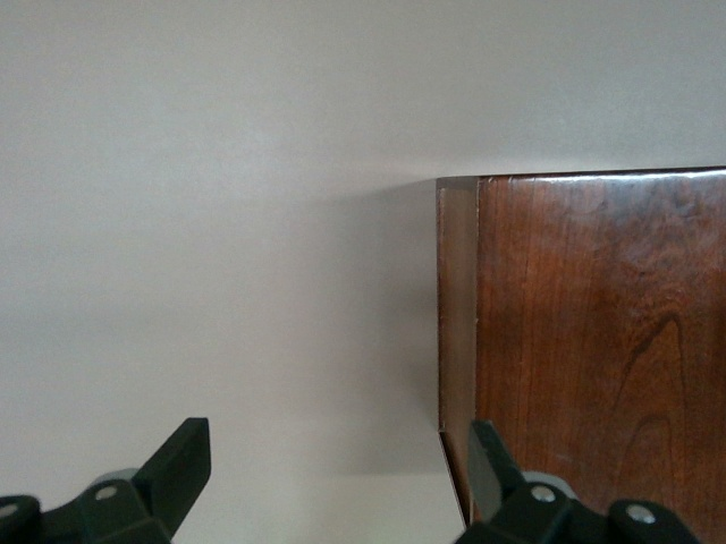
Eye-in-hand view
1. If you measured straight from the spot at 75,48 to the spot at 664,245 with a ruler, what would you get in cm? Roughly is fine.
My estimate is 65 cm.
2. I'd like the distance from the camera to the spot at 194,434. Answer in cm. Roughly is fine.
Roughly 14 cm.
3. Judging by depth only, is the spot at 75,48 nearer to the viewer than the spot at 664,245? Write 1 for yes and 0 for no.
0
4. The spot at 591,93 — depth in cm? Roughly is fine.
Maybe 52 cm.
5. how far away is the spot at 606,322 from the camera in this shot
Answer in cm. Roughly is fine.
It's 35 cm away.
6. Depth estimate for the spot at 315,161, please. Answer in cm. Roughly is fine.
54 cm.
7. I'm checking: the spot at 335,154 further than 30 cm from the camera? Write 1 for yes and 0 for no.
1
